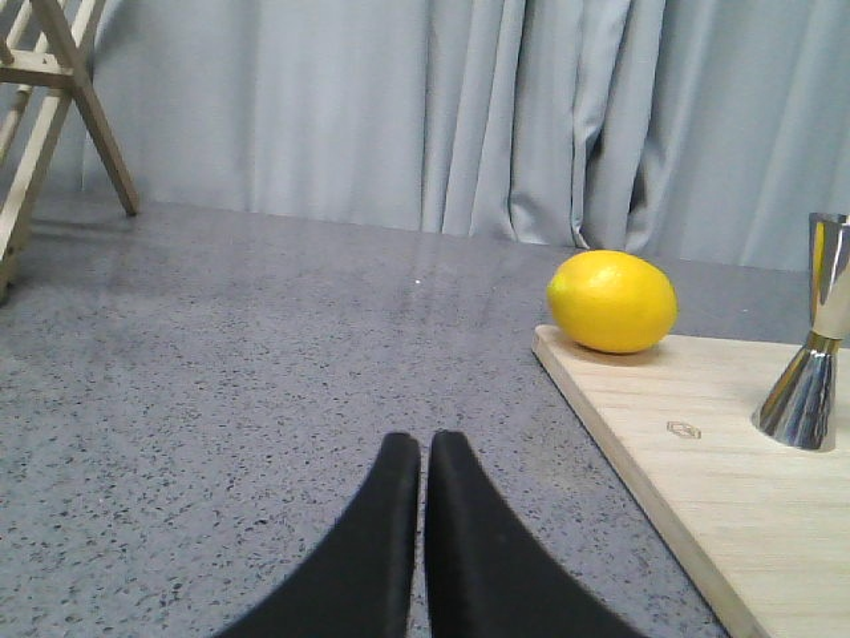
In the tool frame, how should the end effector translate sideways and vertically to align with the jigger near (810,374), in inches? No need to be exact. right by 8, down by 3
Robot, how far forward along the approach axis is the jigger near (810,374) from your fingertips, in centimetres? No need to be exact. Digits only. 20
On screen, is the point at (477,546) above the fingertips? no
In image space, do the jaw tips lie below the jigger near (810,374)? yes
